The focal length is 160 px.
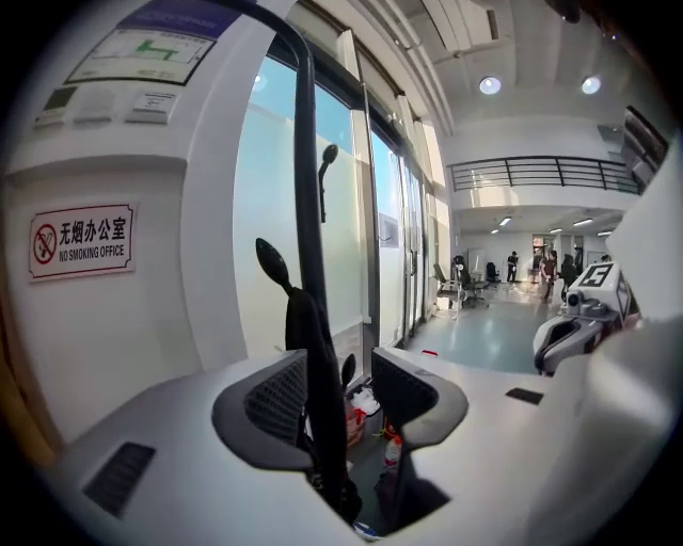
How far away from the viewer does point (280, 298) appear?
0.738m

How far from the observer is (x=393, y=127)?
139.5 centimetres

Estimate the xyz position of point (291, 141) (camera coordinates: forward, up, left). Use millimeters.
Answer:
(718, 723, 265)

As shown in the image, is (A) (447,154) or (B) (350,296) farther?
(A) (447,154)

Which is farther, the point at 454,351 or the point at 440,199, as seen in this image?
the point at 440,199

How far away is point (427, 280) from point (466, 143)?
13.599 ft

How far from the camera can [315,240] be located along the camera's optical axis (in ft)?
0.499

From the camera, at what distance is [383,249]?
139.8 cm

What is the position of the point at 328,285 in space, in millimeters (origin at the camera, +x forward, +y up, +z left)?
(975, -74, 74)

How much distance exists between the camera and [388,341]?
1.648 m

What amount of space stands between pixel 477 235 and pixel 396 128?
406.4 centimetres

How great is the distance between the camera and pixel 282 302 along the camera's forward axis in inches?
29.41

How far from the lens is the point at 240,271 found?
1.932 feet

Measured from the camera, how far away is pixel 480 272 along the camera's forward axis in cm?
379.5

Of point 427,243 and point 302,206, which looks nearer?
point 302,206

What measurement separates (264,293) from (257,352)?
0.275m

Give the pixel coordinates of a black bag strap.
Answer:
[311, 362]

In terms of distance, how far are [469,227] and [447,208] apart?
186.4cm
